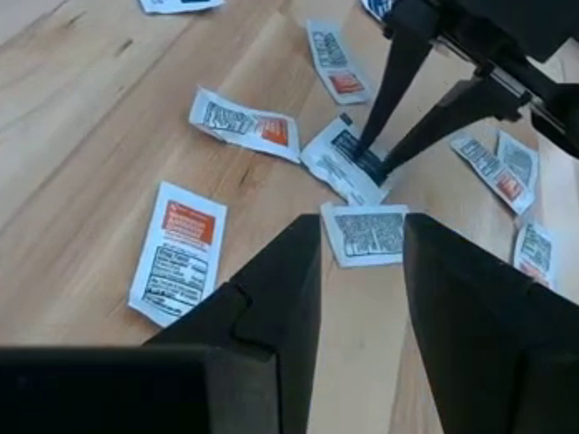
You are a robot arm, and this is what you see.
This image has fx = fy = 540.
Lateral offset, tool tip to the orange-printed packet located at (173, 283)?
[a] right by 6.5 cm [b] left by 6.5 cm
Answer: b
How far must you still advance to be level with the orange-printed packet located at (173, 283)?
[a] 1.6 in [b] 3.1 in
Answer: b
